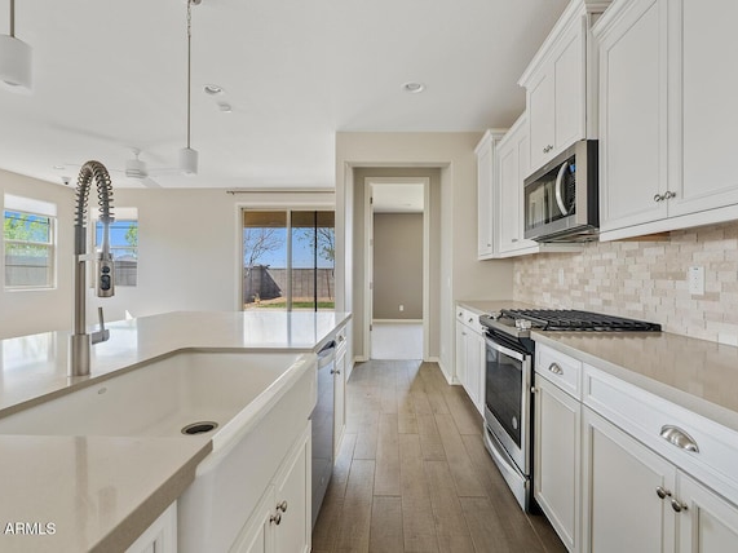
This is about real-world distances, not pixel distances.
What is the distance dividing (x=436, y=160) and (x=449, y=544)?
3.26 meters

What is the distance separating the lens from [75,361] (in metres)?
0.97

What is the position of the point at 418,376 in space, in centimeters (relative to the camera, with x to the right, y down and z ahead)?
(56, 112, 405)

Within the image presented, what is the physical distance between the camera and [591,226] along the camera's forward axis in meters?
1.64

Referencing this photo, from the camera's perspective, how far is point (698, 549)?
2.67 ft

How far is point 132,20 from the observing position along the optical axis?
7.13 feet

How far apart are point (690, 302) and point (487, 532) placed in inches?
52.0

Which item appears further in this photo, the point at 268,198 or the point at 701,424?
the point at 268,198

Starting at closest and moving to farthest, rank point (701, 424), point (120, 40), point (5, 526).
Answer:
1. point (5, 526)
2. point (701, 424)
3. point (120, 40)

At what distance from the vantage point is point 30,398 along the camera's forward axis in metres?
0.80

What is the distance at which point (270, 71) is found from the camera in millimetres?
2730

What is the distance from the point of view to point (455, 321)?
3.64 m

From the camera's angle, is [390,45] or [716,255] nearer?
[716,255]

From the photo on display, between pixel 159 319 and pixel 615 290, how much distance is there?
8.25 ft

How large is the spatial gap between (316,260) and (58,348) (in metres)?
5.63

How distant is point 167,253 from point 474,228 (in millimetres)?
5694

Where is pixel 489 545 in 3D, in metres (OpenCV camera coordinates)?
(0.52, 1.17, 1.56)

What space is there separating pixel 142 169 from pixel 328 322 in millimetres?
3584

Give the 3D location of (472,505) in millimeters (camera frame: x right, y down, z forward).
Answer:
(529, 1166, 1835)

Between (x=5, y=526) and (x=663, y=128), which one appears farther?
(x=663, y=128)

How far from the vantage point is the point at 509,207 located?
2.90 meters

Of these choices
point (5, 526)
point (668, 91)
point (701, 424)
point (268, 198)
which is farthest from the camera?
point (268, 198)

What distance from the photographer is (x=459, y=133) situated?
12.3 feet
